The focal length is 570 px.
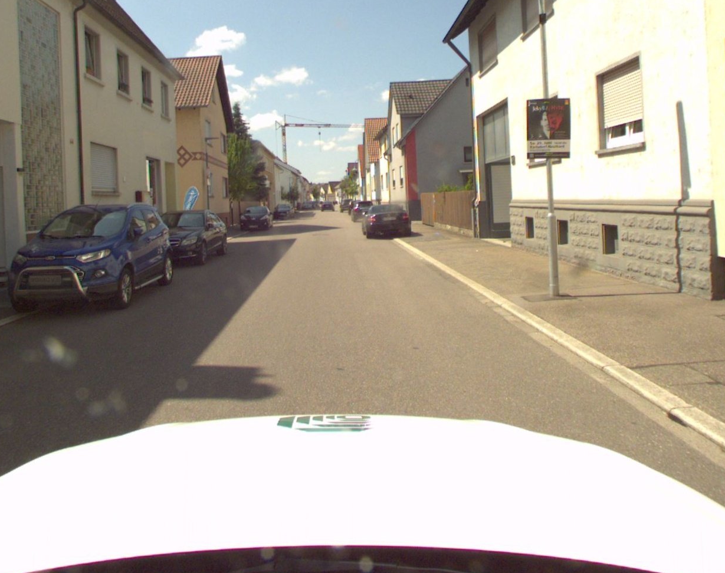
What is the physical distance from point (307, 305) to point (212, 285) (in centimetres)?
315

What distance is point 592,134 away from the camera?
34.7 feet

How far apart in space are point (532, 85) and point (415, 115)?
23.7 metres

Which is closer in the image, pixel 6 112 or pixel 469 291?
pixel 469 291

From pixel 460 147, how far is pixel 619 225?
26.1m

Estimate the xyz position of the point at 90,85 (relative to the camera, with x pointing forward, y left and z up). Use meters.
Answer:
(14.39, 7.43, 5.35)

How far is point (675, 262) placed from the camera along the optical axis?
831 cm

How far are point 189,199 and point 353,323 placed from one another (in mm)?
18639

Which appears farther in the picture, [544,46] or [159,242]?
[159,242]

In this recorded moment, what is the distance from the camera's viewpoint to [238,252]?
1820 centimetres

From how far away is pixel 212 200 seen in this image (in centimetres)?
3043

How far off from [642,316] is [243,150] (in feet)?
129

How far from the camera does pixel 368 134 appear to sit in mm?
57019

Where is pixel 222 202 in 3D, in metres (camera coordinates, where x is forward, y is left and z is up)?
(34.00, 8.68, 5.09)

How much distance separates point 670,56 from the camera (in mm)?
7917

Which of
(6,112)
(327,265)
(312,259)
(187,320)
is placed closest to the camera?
(187,320)

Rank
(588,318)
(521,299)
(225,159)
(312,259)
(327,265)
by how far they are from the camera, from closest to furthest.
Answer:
(588,318) → (521,299) → (327,265) → (312,259) → (225,159)

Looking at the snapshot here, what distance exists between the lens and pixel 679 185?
320 inches

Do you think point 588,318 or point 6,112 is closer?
point 588,318

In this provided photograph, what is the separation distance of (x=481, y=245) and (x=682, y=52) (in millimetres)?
9382

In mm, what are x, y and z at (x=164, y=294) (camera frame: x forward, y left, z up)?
(10201, 3604, -122)

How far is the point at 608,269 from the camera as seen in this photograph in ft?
33.9

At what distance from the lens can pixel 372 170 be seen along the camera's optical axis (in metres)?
60.2
